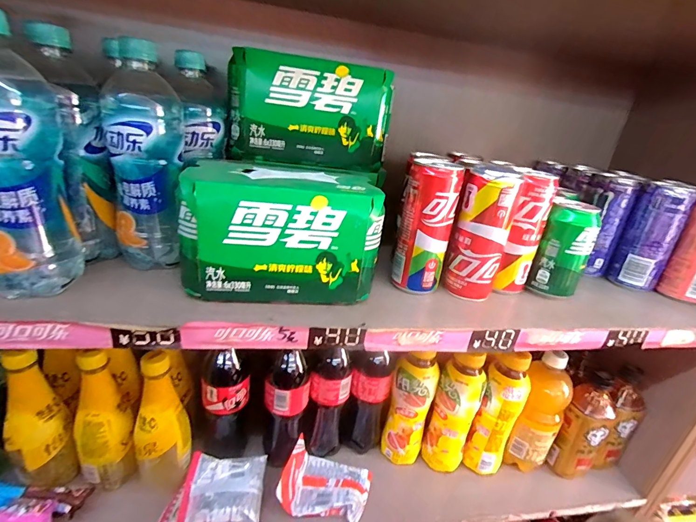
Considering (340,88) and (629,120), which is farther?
(629,120)

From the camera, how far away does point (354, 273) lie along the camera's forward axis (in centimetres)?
35.7

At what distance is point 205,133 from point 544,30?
55.9cm

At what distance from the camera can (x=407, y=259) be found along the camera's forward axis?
407 millimetres

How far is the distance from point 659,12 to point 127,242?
80.0 centimetres

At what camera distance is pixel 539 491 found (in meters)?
0.619

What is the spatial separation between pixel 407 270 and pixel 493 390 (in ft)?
0.802

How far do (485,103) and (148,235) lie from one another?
1.878ft

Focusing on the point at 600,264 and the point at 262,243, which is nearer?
the point at 262,243

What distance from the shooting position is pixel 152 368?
423 mm

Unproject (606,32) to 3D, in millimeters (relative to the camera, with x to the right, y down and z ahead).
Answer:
(410, -363, 573)

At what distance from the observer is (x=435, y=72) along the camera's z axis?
1.962ft

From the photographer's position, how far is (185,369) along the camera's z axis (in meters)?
0.519

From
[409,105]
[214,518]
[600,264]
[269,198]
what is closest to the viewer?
[269,198]

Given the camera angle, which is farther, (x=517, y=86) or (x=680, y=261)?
(x=517, y=86)

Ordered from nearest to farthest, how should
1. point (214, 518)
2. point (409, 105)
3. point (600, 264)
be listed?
1. point (214, 518)
2. point (600, 264)
3. point (409, 105)

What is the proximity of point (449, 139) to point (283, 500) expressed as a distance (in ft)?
2.038

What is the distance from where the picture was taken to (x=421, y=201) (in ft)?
1.273

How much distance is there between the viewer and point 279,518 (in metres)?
0.478

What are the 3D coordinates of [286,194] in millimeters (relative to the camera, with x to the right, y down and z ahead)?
(-54, -59, 320)

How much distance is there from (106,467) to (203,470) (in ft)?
0.384

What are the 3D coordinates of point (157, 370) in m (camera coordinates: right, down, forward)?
(-0.224, 0.129, 0.426)

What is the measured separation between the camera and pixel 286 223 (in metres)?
0.326
